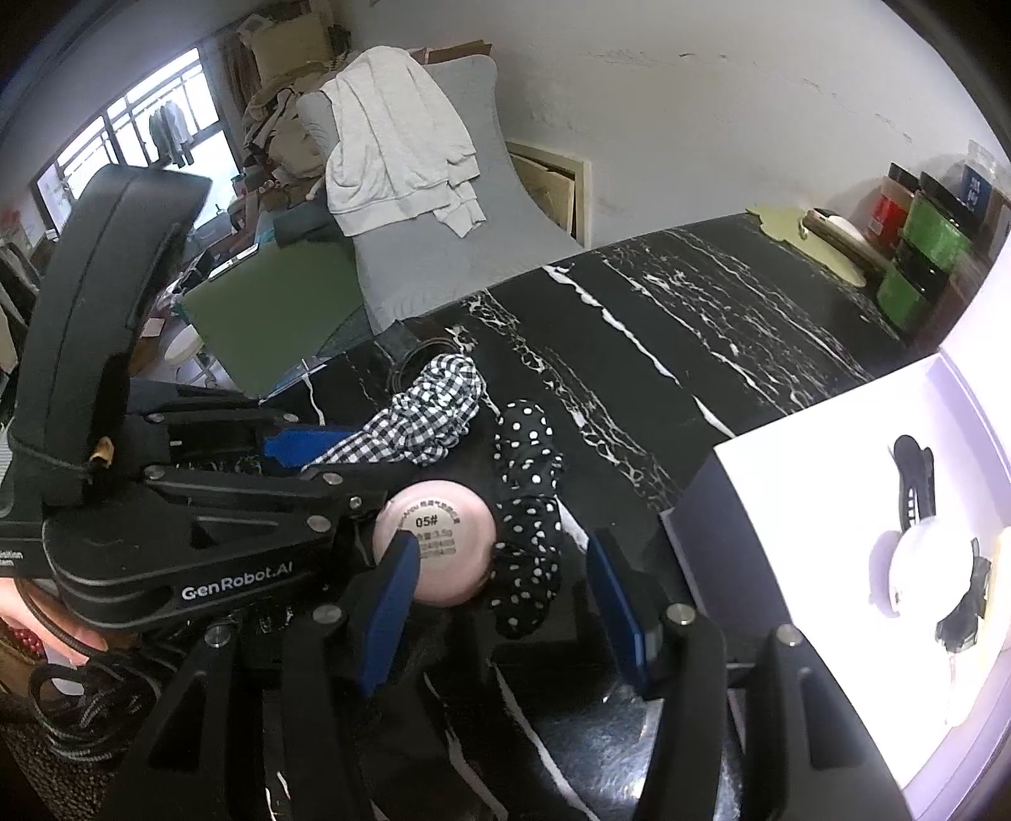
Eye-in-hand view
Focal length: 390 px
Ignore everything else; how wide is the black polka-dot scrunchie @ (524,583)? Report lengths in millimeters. 22 mm
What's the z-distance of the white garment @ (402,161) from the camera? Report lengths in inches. 24.1 in
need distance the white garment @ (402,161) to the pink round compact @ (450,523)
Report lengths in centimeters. 77.0 cm
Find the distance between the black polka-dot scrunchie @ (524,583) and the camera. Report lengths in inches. 5.0 in
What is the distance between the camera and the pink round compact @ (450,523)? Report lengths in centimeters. 14.3 cm
